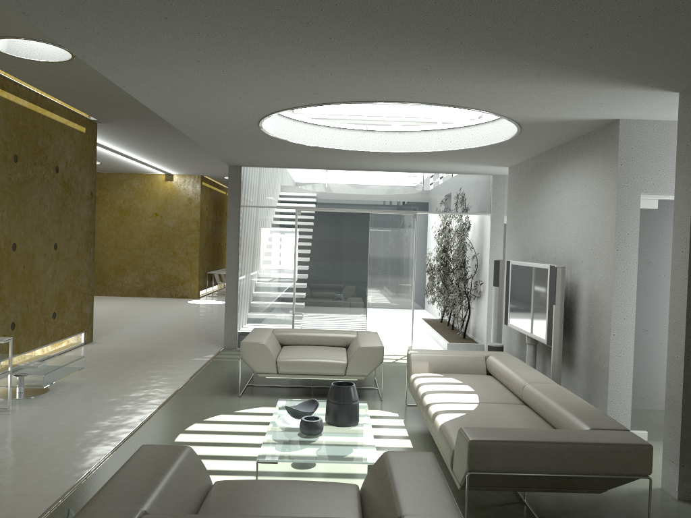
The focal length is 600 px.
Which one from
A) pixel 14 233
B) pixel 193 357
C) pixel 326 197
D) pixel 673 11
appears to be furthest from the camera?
pixel 326 197

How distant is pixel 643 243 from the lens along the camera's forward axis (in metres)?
5.09

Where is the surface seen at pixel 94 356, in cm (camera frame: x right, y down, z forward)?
(-335, 130, 797)

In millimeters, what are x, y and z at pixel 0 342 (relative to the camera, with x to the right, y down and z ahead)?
(-3042, 735, 5274)

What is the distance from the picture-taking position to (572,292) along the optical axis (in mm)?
5748

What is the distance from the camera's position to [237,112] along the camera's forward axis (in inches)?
202

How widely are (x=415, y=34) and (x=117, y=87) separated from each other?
189 inches

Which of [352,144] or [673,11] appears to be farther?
[352,144]

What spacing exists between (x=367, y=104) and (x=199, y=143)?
2.14 meters

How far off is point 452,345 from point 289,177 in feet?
11.5

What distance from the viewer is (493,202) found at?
8873mm

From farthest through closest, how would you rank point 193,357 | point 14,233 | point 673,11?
1. point 193,357
2. point 14,233
3. point 673,11

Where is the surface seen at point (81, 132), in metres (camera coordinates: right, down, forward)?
(-3.73, -1.78, 8.44)

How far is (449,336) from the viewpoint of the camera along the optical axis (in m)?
9.91

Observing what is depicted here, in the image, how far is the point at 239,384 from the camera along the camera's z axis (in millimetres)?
6128

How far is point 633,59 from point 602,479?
2355 millimetres

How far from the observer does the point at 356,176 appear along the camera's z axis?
8.84 m

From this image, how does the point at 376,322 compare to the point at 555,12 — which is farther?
the point at 376,322

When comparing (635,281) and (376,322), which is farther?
(376,322)

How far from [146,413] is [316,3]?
414cm

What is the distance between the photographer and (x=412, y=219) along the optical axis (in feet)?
28.9

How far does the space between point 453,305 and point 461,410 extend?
5.38 m

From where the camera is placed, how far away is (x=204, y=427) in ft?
16.8
